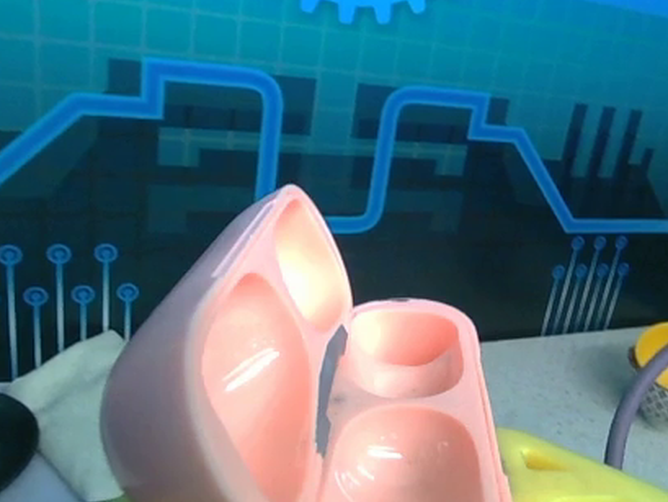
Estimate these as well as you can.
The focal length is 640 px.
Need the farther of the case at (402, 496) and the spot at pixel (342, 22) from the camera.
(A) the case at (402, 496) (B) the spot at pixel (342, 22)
B

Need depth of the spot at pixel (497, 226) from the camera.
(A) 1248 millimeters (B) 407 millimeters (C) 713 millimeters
C

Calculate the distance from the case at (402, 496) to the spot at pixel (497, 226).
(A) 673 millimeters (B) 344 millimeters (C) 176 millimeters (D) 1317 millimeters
A

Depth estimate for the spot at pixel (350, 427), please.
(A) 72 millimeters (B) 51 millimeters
A

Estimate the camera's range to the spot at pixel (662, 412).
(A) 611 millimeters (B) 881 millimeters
A

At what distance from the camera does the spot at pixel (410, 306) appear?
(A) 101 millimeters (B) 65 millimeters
A

